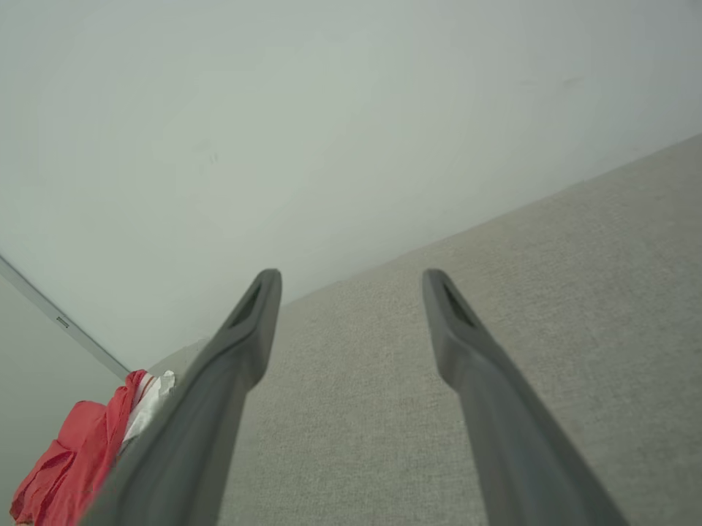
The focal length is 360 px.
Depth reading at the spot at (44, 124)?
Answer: 26.5 inches.
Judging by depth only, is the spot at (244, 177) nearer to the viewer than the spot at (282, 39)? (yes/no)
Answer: No.
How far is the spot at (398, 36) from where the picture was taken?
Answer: 19.5 inches.
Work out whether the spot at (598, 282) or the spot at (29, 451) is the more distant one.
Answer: The spot at (29, 451).
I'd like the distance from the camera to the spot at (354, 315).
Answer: 16.2 inches.
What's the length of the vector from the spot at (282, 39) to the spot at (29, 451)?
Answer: 40.9 inches.
